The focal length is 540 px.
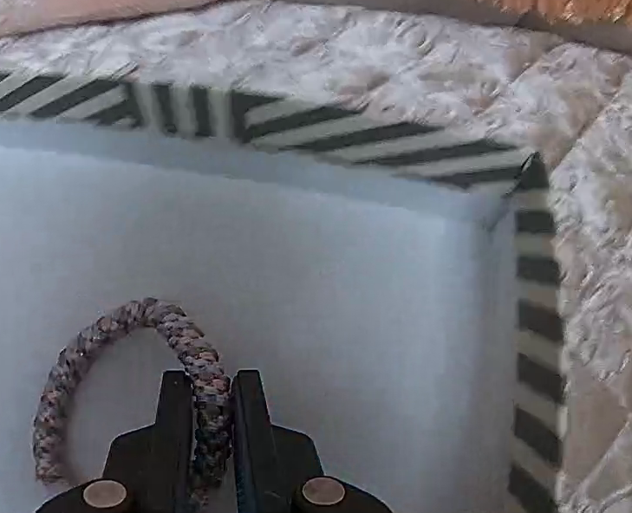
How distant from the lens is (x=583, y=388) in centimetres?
13.7

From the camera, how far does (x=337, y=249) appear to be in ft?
0.485

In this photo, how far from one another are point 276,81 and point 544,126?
102 mm

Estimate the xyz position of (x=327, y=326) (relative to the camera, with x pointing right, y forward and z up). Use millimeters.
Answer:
(3, 138, -18)

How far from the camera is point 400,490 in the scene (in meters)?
0.120

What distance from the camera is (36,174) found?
0.507ft

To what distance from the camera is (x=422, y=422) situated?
5.03 inches

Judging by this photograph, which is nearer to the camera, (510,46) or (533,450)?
(533,450)

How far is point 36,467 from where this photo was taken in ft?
0.369

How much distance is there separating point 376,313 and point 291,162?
0.047 meters

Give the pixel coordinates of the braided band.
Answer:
(109, 333)

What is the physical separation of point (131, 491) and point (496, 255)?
0.351 ft

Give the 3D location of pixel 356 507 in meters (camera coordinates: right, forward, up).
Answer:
(0.008, 0.076, -0.038)

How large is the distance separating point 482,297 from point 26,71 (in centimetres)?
14.4

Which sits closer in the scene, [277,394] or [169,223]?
[277,394]

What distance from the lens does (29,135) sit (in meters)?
0.153

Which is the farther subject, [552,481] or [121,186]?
[121,186]

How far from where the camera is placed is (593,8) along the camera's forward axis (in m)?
0.181
